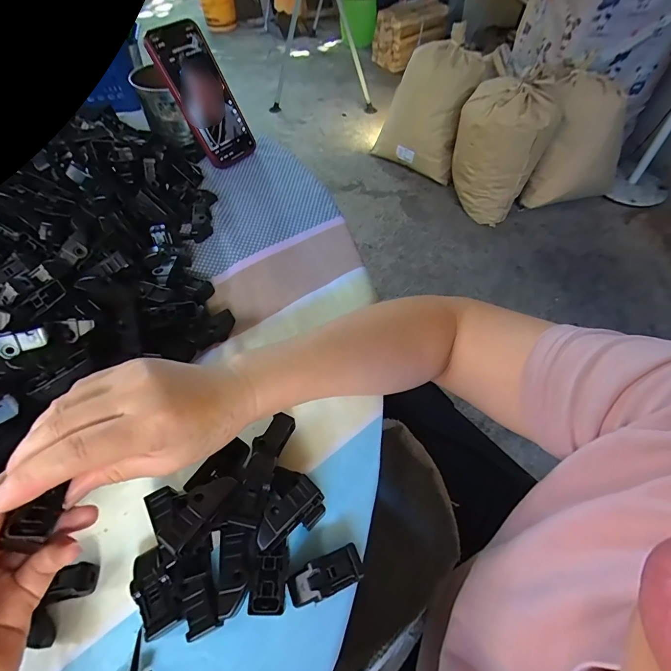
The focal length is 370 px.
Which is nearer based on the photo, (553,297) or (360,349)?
(360,349)

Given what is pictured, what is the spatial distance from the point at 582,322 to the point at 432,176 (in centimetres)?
98.1

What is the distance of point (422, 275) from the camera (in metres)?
1.455

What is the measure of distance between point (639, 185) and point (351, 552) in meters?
2.456

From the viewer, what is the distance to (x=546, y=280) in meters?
1.493

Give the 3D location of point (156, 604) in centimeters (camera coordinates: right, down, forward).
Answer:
(-10.9, 16.3, 22.5)

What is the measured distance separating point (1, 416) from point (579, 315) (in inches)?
66.70

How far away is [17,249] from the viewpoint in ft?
1.063

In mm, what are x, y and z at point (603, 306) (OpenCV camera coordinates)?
(1079, -119, 1483)

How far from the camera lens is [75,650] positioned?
22.4 centimetres

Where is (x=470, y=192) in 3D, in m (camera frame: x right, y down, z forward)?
(0.608, -0.647, 1.667)

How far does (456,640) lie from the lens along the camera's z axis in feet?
0.877

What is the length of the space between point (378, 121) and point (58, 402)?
2.336 m

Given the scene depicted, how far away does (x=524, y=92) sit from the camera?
1362 mm

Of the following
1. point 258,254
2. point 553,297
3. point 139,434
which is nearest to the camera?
point 139,434

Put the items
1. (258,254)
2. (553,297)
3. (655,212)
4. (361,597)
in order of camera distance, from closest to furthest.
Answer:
(258,254), (361,597), (553,297), (655,212)

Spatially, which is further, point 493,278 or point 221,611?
point 493,278

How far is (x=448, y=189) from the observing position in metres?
1.776

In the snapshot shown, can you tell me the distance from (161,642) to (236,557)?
6.6 cm

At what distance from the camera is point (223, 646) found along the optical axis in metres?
0.226

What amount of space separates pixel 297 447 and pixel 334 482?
40 mm

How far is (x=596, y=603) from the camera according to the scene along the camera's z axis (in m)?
0.191
